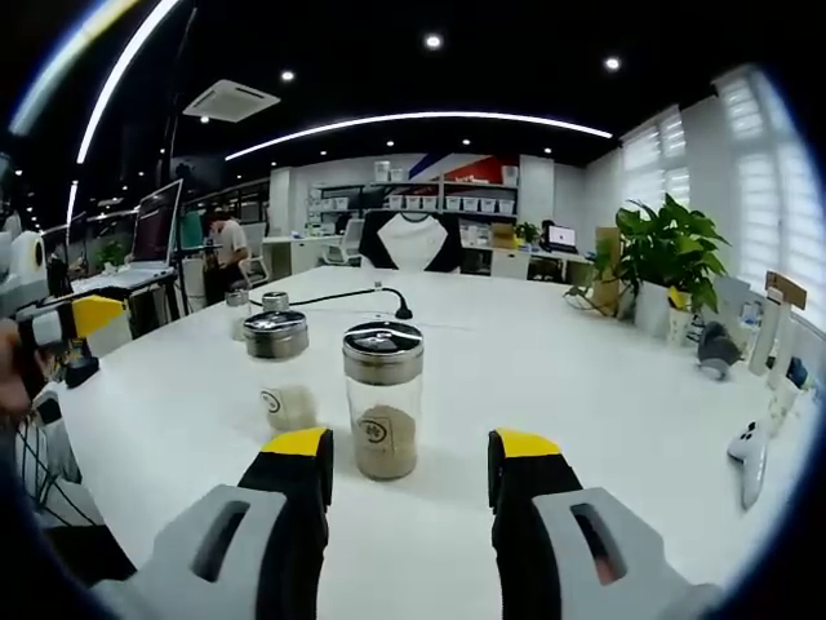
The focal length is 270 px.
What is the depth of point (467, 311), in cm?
62.1
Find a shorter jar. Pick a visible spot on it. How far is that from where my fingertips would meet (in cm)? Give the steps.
Where the fingertips would meet: at (433, 420), depth ≈ 12.8 cm
Shorter jar: at (382, 349), depth ≈ 16.1 cm
Ahead = object depth - fingertip depth = 16.1 - 12.8 = 3.3 cm
Right of the fingertips ≈ -2.8 cm
Down from the fingertips ≈ -3.1 cm
Total distance = √(ahead² + right² + down²) = √(3.3² + (-2.8)² + (-3.1)²) = 5.3 cm
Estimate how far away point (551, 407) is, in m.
0.280
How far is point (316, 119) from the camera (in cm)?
342.9
